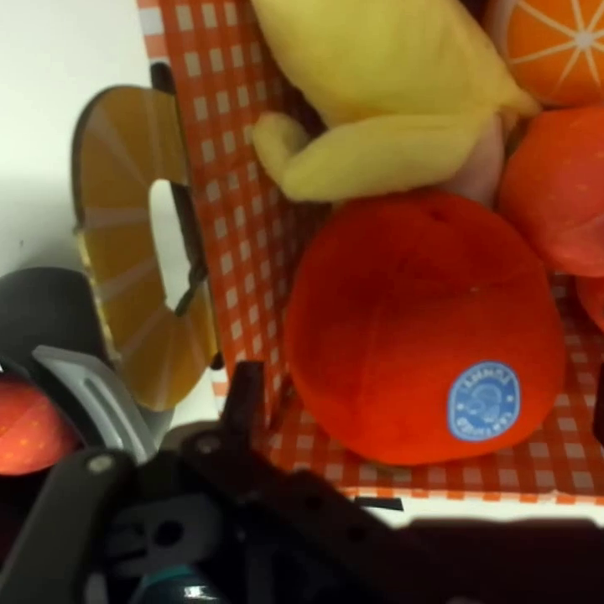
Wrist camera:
(1) If I flick the large red round plush at pixel x=426, y=355 sideways toward whichever left-or-right border of the image is farthest, does it go left or right?
Solution: Left
(2) Would a block dropped immediately to the image-left of the smaller plain orange plush at pixel x=594, y=177 crowd the space between the smaller plain orange plush at pixel x=594, y=177 and the large red round plush at pixel x=426, y=355?
Solution: Yes
(3) If the hand sits mid-frame, which side of it, right or left, has less room to spare because of the smaller plain orange plush at pixel x=594, y=177?
Solution: Right
